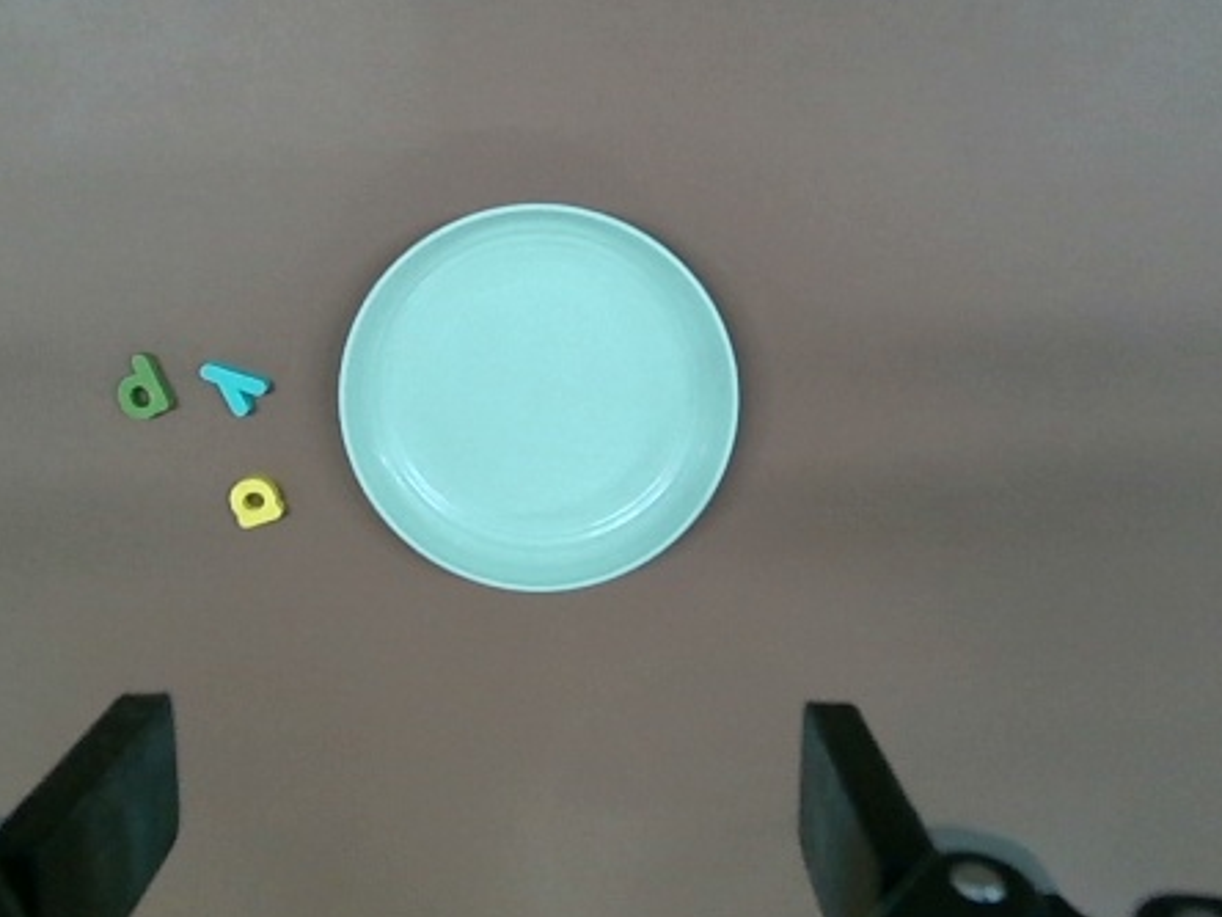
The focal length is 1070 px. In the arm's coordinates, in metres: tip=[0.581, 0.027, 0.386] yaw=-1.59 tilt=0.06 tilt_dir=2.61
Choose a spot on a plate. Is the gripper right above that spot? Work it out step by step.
Plate: pixel (540, 373)
Where the gripper would land: (561, 328)
Error right in the image ≈ -0.012 m
Error up in the image ≈ -0.023 m
Image right, in the arm's axes = (cos(yaw), sin(yaw)) = (cos(-1.59), sin(-1.59)) = (-0.019, -1.000)
Image up, in the arm's axes = (-sin(yaw), cos(yaw)) = (1.000, -0.019)
Move = error right × image right + error up × image up = -0.012 × (-0.019, -1.000) + (-0.023) × (1.000, -0.019) = (-0.023, 0.012) m
Target = tip + move = (0.581, 0.027) + (-0.023, 0.012) = (0.558, 0.039) m
Distance to move = √((-0.023)² + 0.012²) = 0.026 m
Lined up (within 0.02 m)? 0.026 ≥ 0.02, so no
